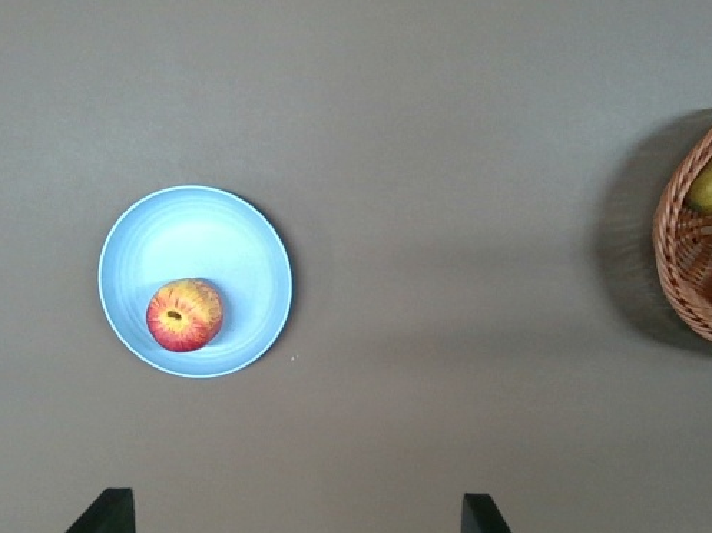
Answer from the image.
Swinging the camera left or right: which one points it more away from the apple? Right
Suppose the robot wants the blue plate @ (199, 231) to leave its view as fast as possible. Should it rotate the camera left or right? Right
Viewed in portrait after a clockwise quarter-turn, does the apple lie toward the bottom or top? Top
